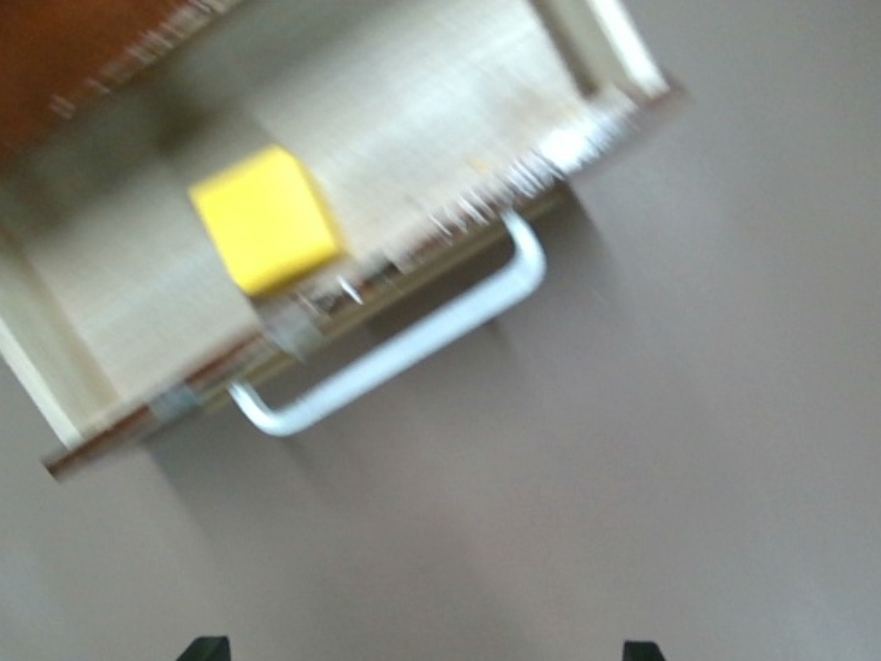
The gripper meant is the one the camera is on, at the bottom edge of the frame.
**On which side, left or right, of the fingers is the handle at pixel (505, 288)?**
Horizontally, the handle at pixel (505, 288) is offset from the gripper to the right.

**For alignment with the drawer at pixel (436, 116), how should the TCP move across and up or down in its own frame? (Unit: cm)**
The in-plane displacement from the gripper axis to the drawer at pixel (436, 116) amounts to 0.9 cm left and 19.2 cm up.

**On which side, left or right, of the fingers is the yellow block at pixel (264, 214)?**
Horizontally, the yellow block at pixel (264, 214) is offset from the gripper to the left.

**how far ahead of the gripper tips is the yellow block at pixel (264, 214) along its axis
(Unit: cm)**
The axial distance from the jaws to the yellow block at pixel (264, 214) is 15.6 cm.

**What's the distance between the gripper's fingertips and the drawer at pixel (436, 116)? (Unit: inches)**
The straight-line distance between the gripper tips and the drawer at pixel (436, 116) is 10.9 in.

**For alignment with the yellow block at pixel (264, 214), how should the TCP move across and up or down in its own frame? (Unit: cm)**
The in-plane displacement from the gripper axis to the yellow block at pixel (264, 214) amounts to 8.5 cm left and 13.5 cm up.

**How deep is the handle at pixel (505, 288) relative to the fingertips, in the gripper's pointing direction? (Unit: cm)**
The axial distance from the jaws to the handle at pixel (505, 288) is 16.6 cm.

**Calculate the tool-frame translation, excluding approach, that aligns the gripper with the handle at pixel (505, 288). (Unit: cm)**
The sideways and vertical offset from the gripper's axis to the handle at pixel (505, 288) is 2.5 cm right and 10.2 cm up.

